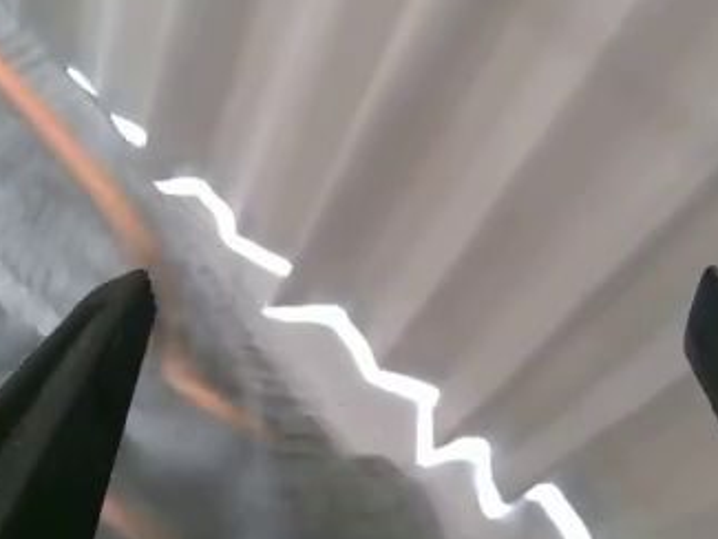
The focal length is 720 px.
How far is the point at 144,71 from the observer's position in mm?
1416

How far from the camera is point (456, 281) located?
4.112ft

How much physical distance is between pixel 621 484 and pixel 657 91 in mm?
712

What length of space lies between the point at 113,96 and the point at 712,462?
1.339 m

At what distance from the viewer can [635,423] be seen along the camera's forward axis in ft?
3.871

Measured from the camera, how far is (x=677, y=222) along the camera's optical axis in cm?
98.6

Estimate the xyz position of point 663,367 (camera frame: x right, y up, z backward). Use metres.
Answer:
(0.476, -0.154, -1.103)

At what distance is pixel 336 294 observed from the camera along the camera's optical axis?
144.8cm

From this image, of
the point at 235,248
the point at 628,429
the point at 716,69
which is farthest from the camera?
the point at 235,248

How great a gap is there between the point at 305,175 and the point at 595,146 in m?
0.545

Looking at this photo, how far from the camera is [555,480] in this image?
4.379ft

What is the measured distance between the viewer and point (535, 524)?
1371mm

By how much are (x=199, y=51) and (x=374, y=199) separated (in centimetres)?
41.9

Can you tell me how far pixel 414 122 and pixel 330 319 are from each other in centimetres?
49.4

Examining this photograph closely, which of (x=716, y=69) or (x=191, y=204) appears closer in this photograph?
(x=716, y=69)

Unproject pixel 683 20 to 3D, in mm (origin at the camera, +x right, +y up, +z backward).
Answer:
(386, 295, -860)

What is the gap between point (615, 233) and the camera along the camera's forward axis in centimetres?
104.5

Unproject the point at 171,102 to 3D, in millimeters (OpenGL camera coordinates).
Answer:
(-364, 321, -1411)

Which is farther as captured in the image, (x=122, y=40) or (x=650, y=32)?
(x=122, y=40)

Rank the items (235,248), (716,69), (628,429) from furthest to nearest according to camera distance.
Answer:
(235,248) → (628,429) → (716,69)

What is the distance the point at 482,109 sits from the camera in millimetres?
1069

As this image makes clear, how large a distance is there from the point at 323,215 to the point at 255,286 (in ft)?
0.782

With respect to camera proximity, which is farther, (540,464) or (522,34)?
(540,464)
